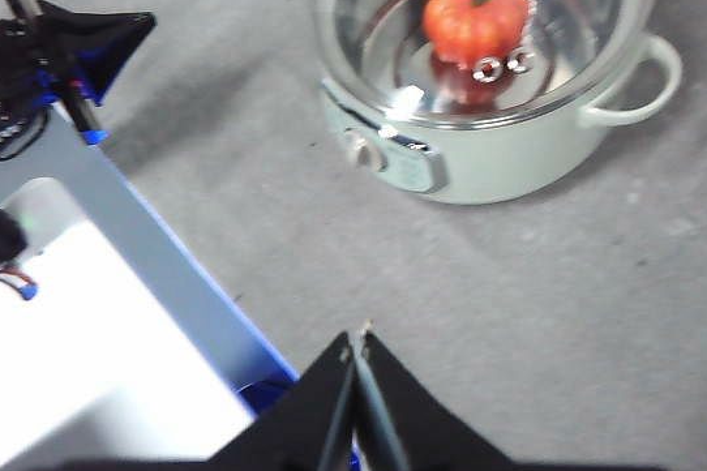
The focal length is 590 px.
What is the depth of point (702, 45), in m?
0.517
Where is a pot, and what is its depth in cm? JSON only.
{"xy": [488, 158], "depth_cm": 40.9}
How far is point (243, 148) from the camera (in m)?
0.572
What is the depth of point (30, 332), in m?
0.535
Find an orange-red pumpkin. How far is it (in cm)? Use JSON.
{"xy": [478, 20], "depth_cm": 45.2}
